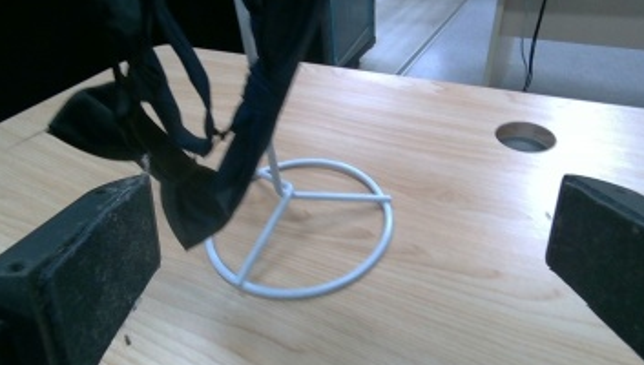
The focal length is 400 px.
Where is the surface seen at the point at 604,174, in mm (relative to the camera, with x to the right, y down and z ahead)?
(218, -6, 305)

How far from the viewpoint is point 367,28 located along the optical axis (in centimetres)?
191.4

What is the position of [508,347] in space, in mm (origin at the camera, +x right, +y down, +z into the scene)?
(98, 87, 212)

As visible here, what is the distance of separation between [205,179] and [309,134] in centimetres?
20.5

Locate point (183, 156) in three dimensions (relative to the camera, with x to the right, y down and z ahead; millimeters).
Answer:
(-62, -12, 177)

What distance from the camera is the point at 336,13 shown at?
1.56 meters

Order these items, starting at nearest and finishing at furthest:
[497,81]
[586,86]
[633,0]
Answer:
[633,0] → [497,81] → [586,86]

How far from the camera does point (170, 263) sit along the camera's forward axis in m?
0.28

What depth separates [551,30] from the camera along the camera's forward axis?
1234mm

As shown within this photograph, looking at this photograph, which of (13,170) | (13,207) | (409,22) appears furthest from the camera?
(409,22)

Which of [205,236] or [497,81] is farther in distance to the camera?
[497,81]

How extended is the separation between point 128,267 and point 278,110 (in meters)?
0.10

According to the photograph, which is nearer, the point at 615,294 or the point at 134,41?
the point at 615,294

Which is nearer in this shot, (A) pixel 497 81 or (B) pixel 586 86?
(A) pixel 497 81

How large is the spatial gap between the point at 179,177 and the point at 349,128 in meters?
0.23

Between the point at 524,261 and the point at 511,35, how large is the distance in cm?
129.3

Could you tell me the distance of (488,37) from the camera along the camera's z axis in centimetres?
211.9

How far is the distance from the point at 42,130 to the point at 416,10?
2574 mm

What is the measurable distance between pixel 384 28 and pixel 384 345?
7.930 ft

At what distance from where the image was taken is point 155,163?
0.17 m

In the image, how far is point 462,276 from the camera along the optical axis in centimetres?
24.8

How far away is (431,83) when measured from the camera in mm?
439

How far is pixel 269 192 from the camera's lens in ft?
1.06
